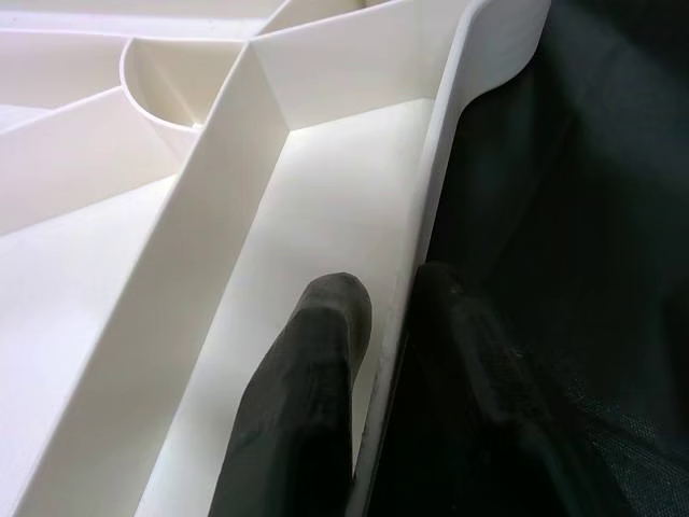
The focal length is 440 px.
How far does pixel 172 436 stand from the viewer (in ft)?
0.40

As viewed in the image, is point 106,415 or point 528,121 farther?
point 528,121

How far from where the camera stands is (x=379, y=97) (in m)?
0.15

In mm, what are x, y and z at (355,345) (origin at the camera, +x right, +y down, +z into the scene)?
(1, 17, 84)

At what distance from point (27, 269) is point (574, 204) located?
20.1 cm

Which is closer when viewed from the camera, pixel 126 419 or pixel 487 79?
pixel 126 419

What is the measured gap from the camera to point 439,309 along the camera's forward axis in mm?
76

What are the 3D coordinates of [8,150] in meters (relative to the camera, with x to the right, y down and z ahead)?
(-0.126, -0.040, 0.161)

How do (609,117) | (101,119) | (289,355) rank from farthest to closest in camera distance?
(101,119) > (609,117) > (289,355)

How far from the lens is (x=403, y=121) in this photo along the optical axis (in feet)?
0.48

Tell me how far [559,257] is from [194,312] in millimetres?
102

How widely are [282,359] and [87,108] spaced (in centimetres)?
14.5

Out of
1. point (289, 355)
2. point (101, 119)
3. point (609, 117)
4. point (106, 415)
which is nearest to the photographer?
point (289, 355)

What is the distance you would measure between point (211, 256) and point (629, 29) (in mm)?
157

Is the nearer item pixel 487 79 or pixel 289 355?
pixel 289 355

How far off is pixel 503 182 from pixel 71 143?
157 mm

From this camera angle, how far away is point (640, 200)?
4.53 inches

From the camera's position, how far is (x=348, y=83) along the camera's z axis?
154 mm

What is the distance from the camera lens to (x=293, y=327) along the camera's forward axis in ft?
0.24

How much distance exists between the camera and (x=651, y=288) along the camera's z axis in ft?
0.34

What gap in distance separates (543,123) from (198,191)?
0.348 ft

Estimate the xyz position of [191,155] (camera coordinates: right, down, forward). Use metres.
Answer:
(-0.045, -0.029, 0.124)

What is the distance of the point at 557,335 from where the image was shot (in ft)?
0.33
